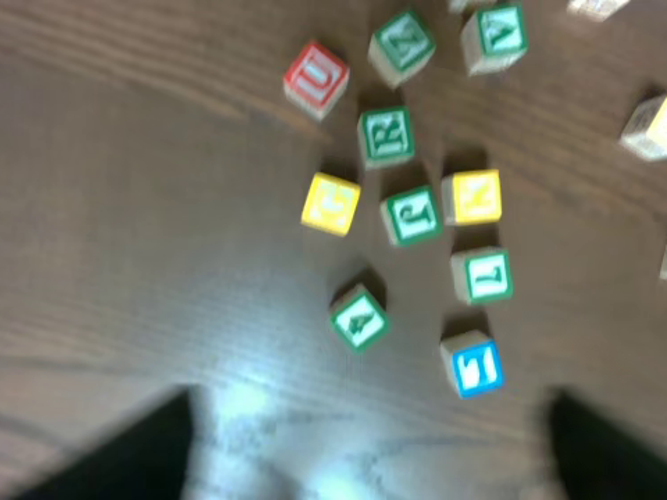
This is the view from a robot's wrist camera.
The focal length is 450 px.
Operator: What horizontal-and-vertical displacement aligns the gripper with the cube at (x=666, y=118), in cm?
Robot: right: 19.7 / up: 2.0
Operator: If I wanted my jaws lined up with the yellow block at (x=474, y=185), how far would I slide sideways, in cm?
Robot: right: 6.7
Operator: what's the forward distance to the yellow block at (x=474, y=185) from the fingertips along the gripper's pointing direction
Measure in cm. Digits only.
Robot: 20.4
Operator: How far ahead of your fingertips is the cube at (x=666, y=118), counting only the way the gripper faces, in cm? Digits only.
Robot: 23.4
